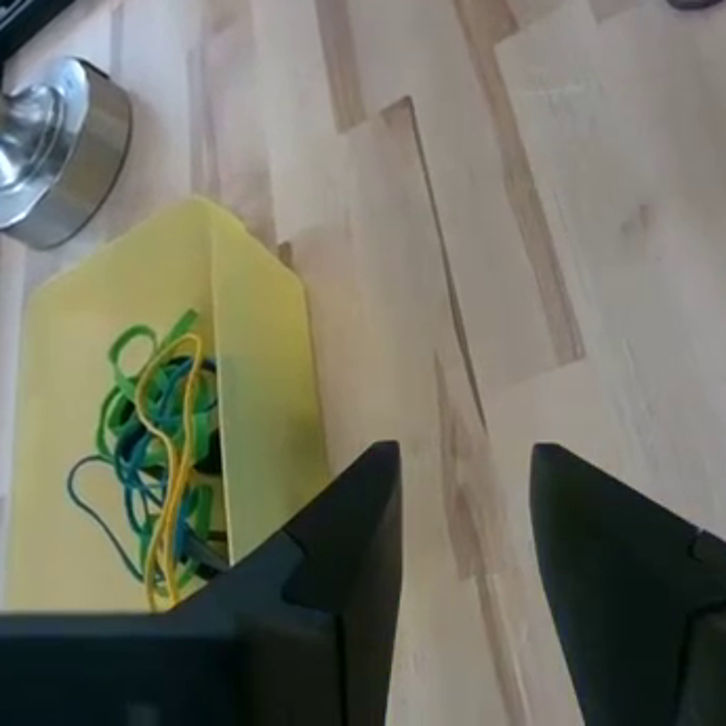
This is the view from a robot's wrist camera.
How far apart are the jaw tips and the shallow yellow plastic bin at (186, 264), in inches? 9.6 inches
